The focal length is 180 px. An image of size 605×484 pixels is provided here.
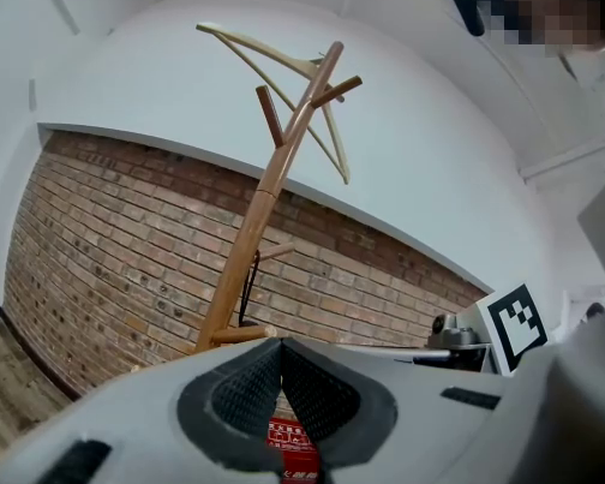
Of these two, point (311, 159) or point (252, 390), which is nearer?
point (252, 390)

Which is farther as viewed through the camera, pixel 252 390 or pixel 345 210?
pixel 345 210

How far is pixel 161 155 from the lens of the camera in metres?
0.61

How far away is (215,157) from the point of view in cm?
56.6

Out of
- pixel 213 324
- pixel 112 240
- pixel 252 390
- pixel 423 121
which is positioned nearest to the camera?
pixel 252 390

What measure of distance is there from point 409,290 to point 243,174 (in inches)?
35.92

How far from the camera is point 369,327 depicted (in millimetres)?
729

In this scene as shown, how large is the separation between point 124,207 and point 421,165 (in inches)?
50.95

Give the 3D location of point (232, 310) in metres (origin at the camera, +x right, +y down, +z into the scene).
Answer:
(-0.088, 0.087, 0.209)

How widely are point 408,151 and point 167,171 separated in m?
1.03

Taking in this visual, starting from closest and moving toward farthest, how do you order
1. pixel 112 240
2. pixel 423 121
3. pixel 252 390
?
pixel 252 390 → pixel 112 240 → pixel 423 121

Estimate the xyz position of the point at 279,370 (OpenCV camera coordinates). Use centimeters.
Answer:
(-1.2, 7.8, 9.5)

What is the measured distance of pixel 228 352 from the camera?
0.08 metres

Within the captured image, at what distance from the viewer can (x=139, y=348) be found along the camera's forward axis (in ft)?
1.60

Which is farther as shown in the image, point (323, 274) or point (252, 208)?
point (323, 274)

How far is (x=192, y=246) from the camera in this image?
0.60 m

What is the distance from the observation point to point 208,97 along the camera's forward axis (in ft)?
1.79

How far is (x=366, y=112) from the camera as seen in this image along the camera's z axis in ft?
2.21

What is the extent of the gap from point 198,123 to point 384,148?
713mm

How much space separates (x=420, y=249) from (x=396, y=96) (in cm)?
75.3

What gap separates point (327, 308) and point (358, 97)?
90.6 cm

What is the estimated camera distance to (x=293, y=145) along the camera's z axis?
25.5 cm

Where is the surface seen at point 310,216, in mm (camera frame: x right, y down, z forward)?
(32, -102, 728)
